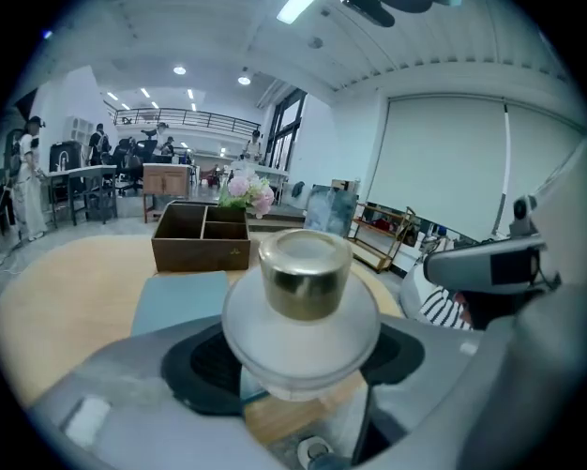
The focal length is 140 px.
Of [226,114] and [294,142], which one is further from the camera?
[226,114]

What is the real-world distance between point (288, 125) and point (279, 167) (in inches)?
55.82

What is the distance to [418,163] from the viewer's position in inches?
50.45

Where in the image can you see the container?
(303, 297)

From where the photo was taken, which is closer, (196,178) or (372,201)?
(372,201)

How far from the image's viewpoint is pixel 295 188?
8.818 ft

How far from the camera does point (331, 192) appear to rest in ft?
5.439

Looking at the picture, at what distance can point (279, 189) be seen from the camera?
10.507 feet

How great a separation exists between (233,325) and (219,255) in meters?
0.205

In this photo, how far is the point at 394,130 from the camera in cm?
145.5

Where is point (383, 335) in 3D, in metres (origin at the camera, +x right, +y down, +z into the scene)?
(0.058, 0.065, 0.070)

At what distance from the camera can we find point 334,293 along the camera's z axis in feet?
0.216

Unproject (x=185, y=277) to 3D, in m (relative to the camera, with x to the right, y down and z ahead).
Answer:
(-0.190, 0.073, 0.207)

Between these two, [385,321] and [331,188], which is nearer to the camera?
[385,321]

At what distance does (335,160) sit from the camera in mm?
2197

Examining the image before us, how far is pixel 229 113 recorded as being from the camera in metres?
4.856

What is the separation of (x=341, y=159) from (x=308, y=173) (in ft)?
2.872

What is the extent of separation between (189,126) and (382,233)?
7.721 metres
